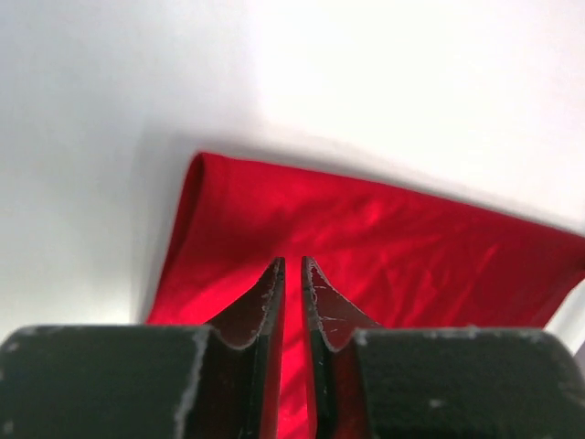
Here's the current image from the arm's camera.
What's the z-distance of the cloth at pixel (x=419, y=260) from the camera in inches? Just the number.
8.7
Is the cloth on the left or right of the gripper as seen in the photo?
right
